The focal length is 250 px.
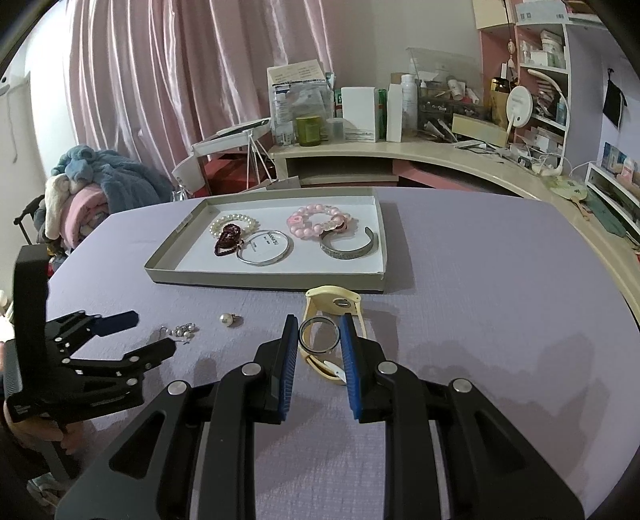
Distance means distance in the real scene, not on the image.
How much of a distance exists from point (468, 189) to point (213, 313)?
0.656m

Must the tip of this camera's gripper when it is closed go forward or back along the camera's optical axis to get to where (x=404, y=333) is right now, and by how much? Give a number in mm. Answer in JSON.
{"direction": "forward", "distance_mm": 69}

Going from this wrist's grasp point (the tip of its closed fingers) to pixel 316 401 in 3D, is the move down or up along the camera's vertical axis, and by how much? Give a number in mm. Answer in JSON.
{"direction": "down", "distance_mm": 68}

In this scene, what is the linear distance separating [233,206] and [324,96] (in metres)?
0.538

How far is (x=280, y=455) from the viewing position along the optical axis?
0.130m

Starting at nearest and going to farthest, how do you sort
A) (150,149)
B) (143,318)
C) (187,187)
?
(143,318) → (187,187) → (150,149)

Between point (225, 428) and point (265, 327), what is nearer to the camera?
point (225, 428)

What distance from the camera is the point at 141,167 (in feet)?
3.177

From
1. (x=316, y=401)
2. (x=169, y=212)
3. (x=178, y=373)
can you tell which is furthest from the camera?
(x=169, y=212)

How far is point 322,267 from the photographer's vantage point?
0.272 m

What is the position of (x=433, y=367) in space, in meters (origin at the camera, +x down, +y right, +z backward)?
(0.086, 0.091, -0.169)

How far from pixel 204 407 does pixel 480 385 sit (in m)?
0.193

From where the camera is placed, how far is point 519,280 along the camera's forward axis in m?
0.219

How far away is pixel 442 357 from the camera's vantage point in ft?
0.571

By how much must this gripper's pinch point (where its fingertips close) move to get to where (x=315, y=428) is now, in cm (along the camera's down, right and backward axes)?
(8.2, -0.4, -1.6)

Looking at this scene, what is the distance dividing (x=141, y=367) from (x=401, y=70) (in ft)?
3.985

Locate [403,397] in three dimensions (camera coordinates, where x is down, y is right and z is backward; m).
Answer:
(0.040, 0.024, -0.061)

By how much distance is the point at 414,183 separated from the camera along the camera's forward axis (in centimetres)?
71.3

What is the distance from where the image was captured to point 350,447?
13.1 cm

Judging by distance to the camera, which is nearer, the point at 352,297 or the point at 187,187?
the point at 352,297

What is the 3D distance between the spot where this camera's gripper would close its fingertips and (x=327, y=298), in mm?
71

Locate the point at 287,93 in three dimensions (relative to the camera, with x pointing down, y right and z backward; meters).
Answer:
(-0.532, -0.101, -0.655)

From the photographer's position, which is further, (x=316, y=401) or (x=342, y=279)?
(x=342, y=279)

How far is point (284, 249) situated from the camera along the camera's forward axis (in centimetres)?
30.5

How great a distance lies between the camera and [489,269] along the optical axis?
240mm

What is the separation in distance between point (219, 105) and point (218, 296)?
1.056 m

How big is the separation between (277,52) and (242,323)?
3.628 ft
